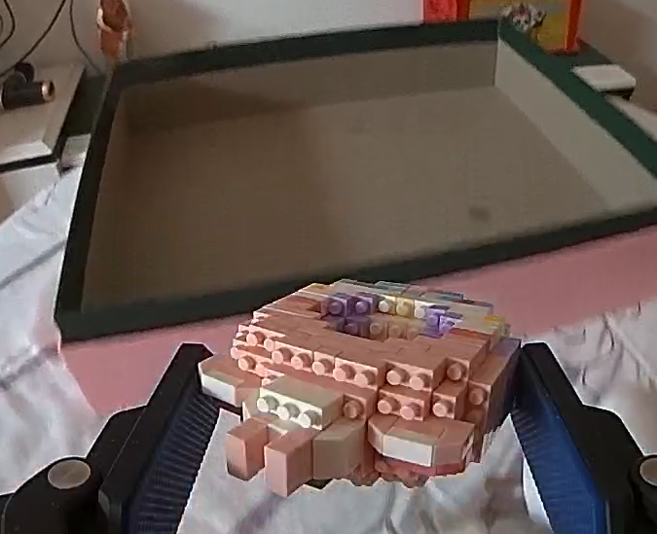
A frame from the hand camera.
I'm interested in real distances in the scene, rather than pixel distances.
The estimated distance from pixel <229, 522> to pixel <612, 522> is 0.16 m.
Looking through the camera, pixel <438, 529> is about 0.19 m away.
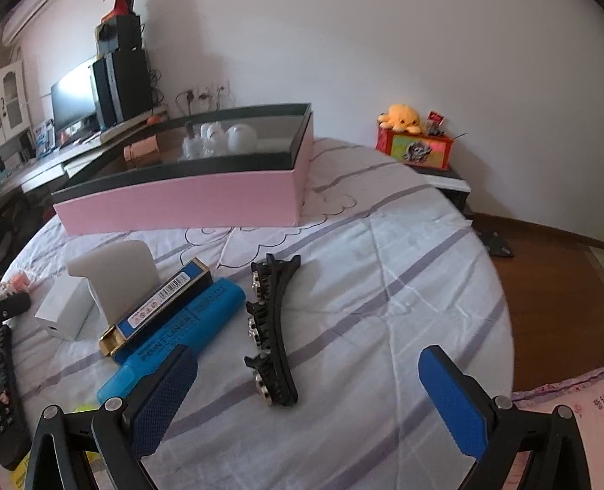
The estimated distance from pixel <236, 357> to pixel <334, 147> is 0.30 m.
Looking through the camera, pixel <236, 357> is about 0.12 m away.
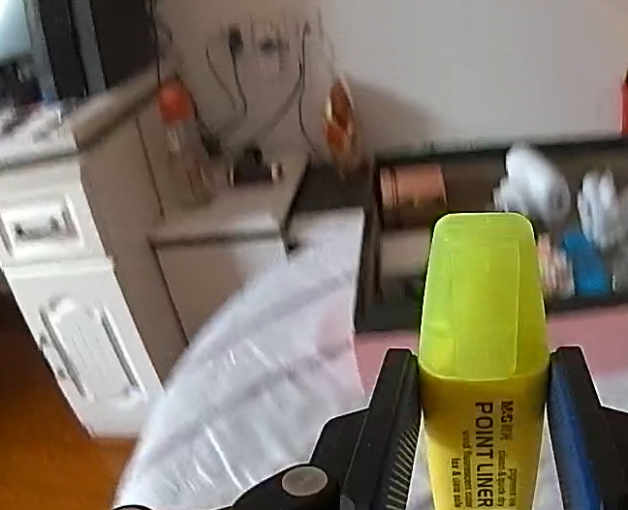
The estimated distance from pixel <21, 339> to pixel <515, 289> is 1.93 m.
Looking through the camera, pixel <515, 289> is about 0.11 m away.
